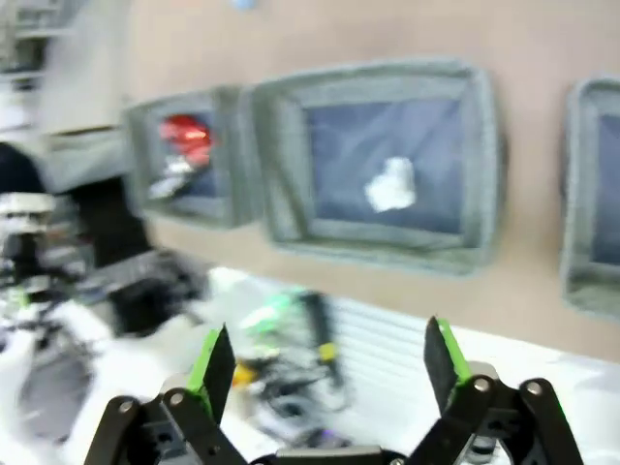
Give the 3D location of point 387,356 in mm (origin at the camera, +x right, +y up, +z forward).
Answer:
(162, -237, 697)

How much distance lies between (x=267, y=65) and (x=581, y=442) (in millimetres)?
743

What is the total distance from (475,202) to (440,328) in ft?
0.963

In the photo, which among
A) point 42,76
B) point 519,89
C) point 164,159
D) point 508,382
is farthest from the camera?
point 42,76

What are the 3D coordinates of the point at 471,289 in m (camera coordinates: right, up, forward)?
(0.203, -0.060, 0.411)

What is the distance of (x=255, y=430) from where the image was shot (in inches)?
36.39

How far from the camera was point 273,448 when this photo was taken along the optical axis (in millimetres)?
892

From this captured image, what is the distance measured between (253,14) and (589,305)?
1.907 ft

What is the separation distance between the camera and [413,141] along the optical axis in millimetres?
397

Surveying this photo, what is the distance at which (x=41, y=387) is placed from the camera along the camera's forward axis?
3014 mm

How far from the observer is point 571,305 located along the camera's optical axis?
266mm

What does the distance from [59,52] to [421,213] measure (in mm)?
4768

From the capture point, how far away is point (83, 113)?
2.950m

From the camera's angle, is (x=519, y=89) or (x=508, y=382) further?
(x=508, y=382)

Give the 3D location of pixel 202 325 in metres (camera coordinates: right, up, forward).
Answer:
(-0.225, -0.179, 0.723)

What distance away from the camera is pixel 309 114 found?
46.2cm

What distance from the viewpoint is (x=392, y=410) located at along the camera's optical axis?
2.397ft

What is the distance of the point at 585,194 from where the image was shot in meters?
0.289

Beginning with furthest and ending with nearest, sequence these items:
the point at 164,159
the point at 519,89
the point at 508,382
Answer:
the point at 164,159 > the point at 508,382 > the point at 519,89

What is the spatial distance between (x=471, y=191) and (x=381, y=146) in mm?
123

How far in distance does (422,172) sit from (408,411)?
556 millimetres

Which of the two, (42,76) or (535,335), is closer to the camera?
(535,335)
